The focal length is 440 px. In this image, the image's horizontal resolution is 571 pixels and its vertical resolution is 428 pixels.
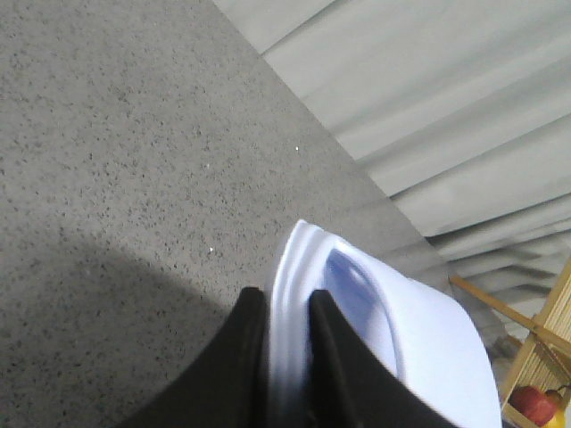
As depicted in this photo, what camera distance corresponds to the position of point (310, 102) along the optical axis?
2.145ft

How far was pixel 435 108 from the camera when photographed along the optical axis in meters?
0.65

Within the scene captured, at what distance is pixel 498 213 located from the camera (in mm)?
892

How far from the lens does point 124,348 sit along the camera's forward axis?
0.856ft

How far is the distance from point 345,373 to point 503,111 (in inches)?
27.60

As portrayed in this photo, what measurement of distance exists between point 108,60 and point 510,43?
50.7 cm

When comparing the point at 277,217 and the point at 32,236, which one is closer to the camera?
the point at 32,236

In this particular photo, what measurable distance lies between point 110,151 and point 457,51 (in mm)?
497

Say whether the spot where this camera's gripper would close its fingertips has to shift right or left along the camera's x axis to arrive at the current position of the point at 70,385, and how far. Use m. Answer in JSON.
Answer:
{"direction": "left", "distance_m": 0.111}

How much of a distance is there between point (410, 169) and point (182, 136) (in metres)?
0.49

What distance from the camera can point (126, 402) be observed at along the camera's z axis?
25.0 cm

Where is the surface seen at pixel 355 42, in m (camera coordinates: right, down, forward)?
(0.089, -0.197, 0.565)

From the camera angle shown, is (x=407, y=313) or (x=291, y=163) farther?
(x=291, y=163)

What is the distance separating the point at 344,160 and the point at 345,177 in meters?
0.04

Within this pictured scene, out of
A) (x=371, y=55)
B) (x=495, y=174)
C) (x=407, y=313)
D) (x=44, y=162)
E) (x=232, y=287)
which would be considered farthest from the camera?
(x=495, y=174)

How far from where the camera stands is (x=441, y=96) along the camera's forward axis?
2.074 ft

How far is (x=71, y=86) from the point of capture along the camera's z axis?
0.983ft

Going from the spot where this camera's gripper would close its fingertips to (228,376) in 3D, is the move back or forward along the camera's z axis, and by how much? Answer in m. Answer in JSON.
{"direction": "back", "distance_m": 0.043}

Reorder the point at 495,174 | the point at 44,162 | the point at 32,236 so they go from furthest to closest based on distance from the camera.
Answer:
1. the point at 495,174
2. the point at 44,162
3. the point at 32,236

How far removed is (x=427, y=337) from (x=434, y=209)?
777 mm

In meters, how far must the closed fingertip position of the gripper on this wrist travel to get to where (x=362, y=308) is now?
0.03

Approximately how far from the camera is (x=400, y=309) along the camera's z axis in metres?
0.13

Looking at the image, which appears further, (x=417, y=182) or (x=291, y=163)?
(x=417, y=182)

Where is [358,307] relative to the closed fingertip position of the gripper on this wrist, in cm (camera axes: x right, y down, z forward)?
(2.3, 0.2, 2.2)

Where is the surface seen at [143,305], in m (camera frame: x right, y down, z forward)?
(-0.091, 0.070, 0.283)

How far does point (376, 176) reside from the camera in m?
0.78

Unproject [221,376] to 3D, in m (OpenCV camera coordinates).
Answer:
(-0.011, 0.030, 0.074)
